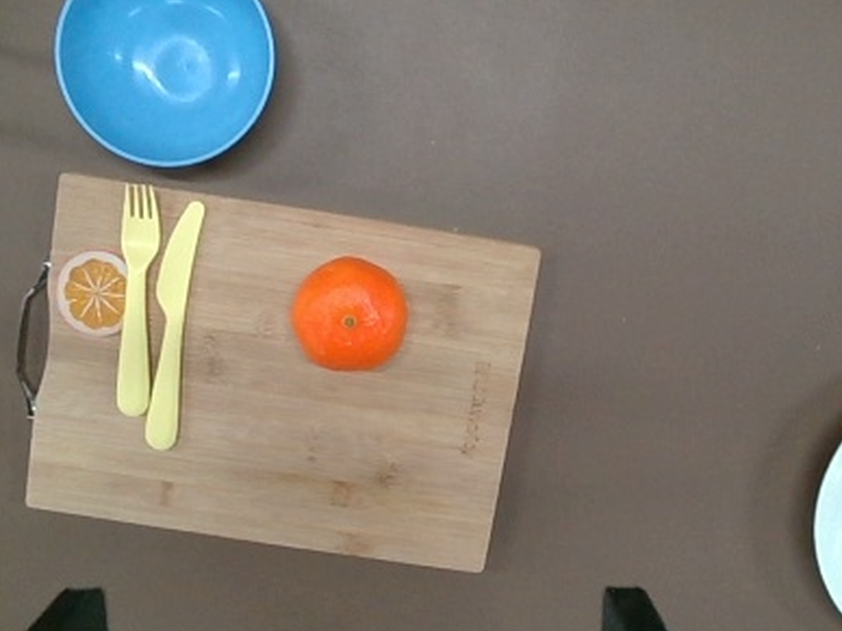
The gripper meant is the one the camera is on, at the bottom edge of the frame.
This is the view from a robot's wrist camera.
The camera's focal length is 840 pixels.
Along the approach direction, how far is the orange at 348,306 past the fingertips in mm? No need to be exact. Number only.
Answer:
359
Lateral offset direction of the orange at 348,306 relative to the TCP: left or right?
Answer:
left
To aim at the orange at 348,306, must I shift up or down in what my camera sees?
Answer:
up
